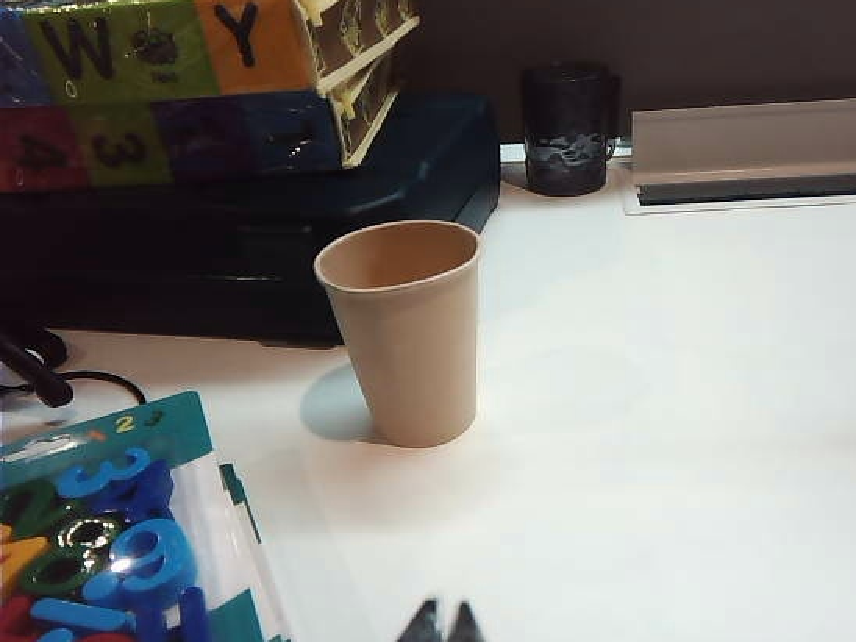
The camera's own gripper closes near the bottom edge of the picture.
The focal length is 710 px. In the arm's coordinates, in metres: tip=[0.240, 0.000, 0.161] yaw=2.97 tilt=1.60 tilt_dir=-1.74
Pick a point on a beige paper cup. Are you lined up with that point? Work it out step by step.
Beige paper cup: pixel (405, 331)
Going straight down, the gripper lands: below the picture
Offset right in the picture ~ -0.045 m
Offset up in the picture ~ 0.208 m
Picture right, in the arm's axes = (cos(yaw), sin(yaw)) = (cos(2.97), sin(2.97)) = (-0.985, 0.171)
Picture up, in the arm's axes = (-sin(yaw), cos(yaw)) = (-0.171, -0.985)
Move = offset right * picture right + offset up * picture up = -0.045 * (-0.985, 0.171) + 0.208 * (-0.171, -0.985) = (0.009, -0.213) m
New position = tip + move = (0.240, 0.000) + (0.009, -0.213) = (0.249, -0.213) m
Length of the move = sqrt(0.009**2 + (-0.213)**2) = 0.213 m
Lined up (within 0.02 m)? 0.213 >= 0.02, so no
